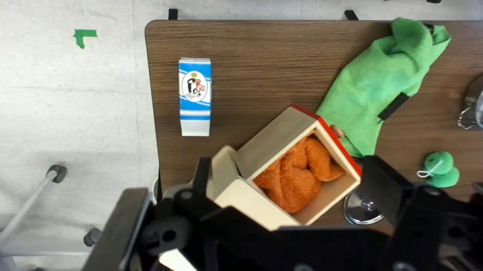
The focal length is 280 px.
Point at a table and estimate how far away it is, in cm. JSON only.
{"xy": [264, 71], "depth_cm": 38.0}
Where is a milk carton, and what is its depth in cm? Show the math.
Position in the image: (194, 86)
Edges: (194, 58), (194, 136)
Size in pixels = 136 - 58 = 78 px
True size ≈ 9.9 cm
Distance = focal length × true size / size in pixels = 280 × 9.9 / 78 = 35.5 cm
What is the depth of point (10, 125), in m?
1.002
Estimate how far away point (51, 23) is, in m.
0.914
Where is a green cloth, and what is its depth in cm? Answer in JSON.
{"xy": [377, 79], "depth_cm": 37.4}
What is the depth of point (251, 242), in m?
0.080
